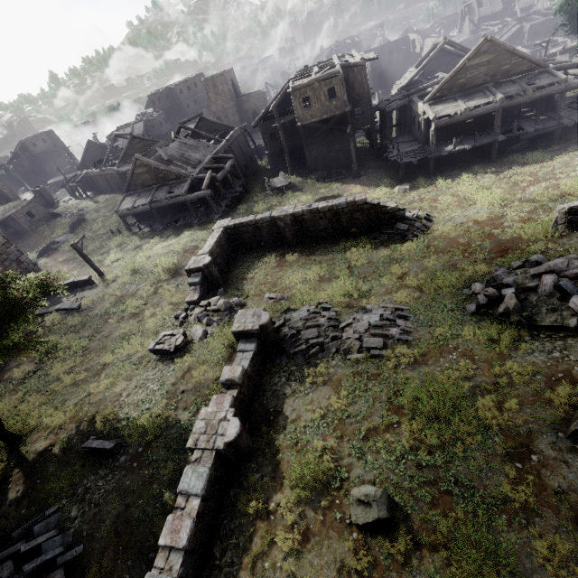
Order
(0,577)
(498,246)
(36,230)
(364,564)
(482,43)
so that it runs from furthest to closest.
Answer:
(36,230) > (482,43) > (498,246) > (0,577) > (364,564)

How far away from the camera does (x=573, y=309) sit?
888 cm

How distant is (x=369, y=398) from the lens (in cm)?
971

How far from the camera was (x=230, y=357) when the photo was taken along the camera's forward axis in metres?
13.5

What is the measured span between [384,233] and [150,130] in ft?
190

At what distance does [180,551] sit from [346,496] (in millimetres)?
4269

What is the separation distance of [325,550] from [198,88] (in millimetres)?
79687

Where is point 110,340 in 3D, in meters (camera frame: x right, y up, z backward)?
(-10.19, -2.92, -16.52)

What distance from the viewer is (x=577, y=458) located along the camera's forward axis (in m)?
6.32

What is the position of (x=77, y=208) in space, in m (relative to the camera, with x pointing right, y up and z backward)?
(-29.47, 11.25, -40.22)

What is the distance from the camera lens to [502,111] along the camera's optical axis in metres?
23.3

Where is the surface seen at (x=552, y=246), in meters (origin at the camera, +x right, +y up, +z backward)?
(11.44, 1.86, -12.56)

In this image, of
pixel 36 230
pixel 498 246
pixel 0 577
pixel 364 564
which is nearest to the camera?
pixel 364 564

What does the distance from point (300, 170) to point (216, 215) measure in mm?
12889

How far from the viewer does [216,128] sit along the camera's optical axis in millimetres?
38156

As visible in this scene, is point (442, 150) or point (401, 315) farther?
point (442, 150)

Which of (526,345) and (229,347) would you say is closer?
(526,345)

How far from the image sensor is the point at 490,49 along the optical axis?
21.2 meters

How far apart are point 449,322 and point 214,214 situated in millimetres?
23400

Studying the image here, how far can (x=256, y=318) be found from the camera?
12438 mm

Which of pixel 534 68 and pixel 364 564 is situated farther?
pixel 534 68

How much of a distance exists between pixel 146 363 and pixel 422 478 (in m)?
12.5

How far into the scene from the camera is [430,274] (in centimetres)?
1405
